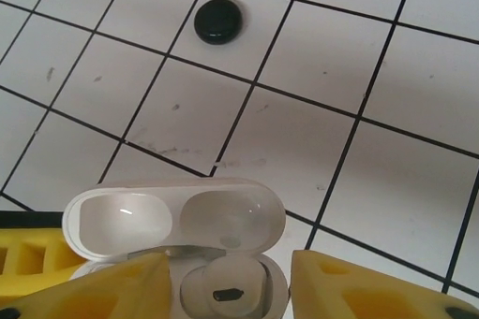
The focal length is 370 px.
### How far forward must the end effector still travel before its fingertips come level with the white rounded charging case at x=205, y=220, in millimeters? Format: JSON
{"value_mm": 16}

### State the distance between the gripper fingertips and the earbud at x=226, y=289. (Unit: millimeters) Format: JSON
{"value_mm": 6}

